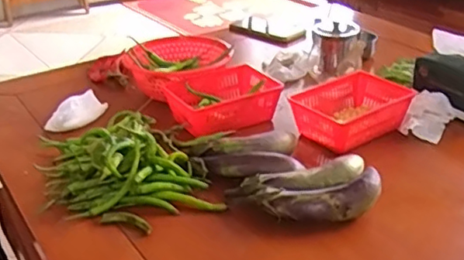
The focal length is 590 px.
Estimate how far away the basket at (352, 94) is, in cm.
87.7
